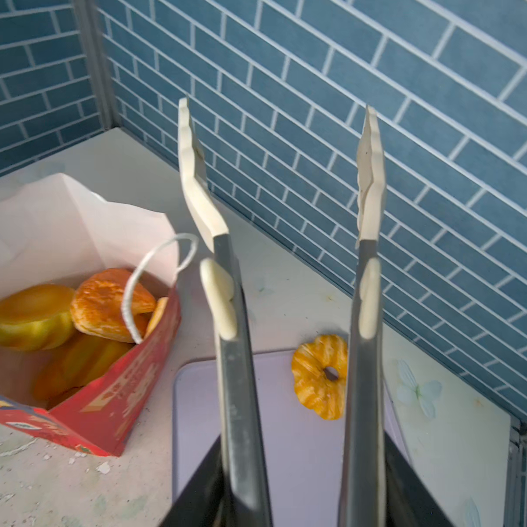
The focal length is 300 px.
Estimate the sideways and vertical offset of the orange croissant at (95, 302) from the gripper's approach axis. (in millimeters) left by 209 mm; down by 76 mm
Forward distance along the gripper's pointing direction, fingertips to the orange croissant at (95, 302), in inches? 8 in
